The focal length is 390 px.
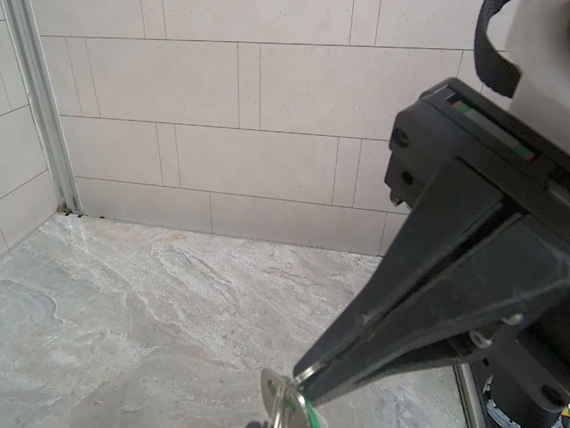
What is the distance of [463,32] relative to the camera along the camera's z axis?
0.58m

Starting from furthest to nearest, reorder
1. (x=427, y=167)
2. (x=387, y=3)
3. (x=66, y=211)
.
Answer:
(x=66, y=211), (x=387, y=3), (x=427, y=167)

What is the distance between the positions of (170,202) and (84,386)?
15.63 inches

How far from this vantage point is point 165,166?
0.74 meters

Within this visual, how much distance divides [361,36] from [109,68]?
434 millimetres

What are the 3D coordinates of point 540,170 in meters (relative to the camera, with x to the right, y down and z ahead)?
(0.077, -0.012, 0.125)

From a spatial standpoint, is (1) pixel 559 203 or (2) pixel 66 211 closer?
(1) pixel 559 203

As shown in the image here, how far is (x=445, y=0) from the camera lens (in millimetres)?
562

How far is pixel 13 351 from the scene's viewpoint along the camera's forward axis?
0.48m

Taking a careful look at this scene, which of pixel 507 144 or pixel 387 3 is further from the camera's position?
pixel 387 3

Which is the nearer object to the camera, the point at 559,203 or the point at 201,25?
the point at 559,203

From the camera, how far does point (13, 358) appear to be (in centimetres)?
46.7

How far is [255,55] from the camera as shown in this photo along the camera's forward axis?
0.63 metres

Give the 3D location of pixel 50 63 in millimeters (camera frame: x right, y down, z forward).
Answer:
(-433, -257, 684)

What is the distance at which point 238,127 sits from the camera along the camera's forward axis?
0.69m

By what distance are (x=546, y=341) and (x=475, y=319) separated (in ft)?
0.17

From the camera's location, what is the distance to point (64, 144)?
0.75 metres

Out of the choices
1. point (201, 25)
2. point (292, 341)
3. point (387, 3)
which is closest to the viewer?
point (292, 341)

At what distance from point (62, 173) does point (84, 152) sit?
6.4 centimetres

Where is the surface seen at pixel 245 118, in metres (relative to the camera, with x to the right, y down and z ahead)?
(-0.074, -0.154, 0.679)

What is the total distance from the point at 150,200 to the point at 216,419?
479 millimetres

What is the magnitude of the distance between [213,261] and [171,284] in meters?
0.08

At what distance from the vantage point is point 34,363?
46.5 cm
